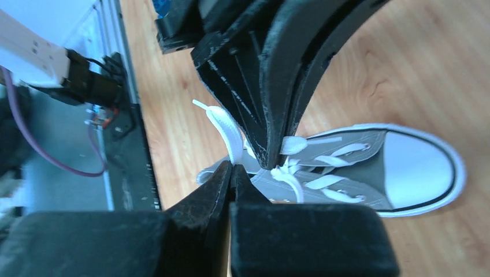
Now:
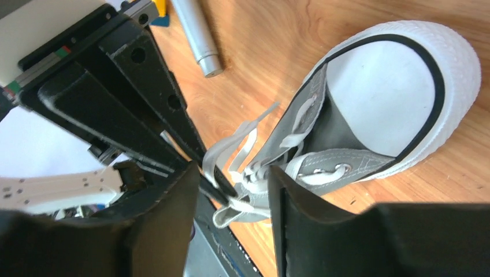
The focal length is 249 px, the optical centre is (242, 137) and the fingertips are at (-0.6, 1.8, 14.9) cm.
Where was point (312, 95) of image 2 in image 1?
[364, 143]
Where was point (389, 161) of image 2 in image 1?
[388, 209]
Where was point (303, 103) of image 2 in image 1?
[351, 143]
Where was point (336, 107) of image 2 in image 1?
[382, 161]
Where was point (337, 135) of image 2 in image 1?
[372, 177]
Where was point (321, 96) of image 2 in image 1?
[376, 149]
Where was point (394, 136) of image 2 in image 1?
[407, 197]
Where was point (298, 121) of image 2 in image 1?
[343, 152]
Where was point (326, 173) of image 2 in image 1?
[346, 196]
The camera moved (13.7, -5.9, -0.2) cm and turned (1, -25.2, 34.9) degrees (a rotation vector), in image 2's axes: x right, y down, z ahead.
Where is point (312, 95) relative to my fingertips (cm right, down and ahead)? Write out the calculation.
In image 1: (364, 143)
Lens distortion: small
Without the rotation = (364, 143) rotated by (-1, 25.2, -34.9) degrees = (514, 9)
Shift in x = 514 - 312 = 202 px
Pixels from centre = 514 - 242 = 272 px
Depth = (focal length × move right - pixels from centre × move ahead) / shift = (249 × 13.7 - 272 × (-0.2)) / 202 = (3411.3 - (-54.4)) / 202 = 3465.7 / 202 = 17.2 cm
Right of the camera = (x - centre x) × depth / focal length = (312 - 242) × 17.2 / 249 = 4.8 cm
Down from the camera = (y - centre y) × depth / focal length = (95 - 137) × 17.2 / 249 = -2.9 cm
From the fingertips = (right, down, depth) - fingertips = (4.8, -2.9, 17.2) - (-0.6, 1.8, 14.9) = (5.4, -4.7, 2.3) cm
Would closing now pinch that exact spot? no
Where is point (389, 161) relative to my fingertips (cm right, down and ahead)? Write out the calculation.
In image 1: (388, 209)
Lens distortion: small
Without the rotation = (388, 209) rotated by (-1, 25.2, -34.9) degrees = (631, 58)
Shift in x = 631 - 389 = 242 px
Pixels from centre = 631 - 242 = 389 px
Depth = (focal length × move right - pixels from centre × move ahead) / shift = (249 × 13.7 - 389 × (-0.2)) / 242 = (3411.3 - (-77.8)) / 242 = 3489.1 / 242 = 14.4 cm
Right of the camera = (x - centre x) × depth / focal length = (389 - 242) × 14.4 / 249 = 8.5 cm
Down from the camera = (y - centre y) × depth / focal length = (161 - 137) × 14.4 / 249 = 1.4 cm
From the fingertips = (right, down, depth) - fingertips = (8.5, 1.4, 14.4) - (-0.6, 1.8, 14.9) = (9.1, -0.4, -0.5) cm
Would closing now pinch that exact spot? no
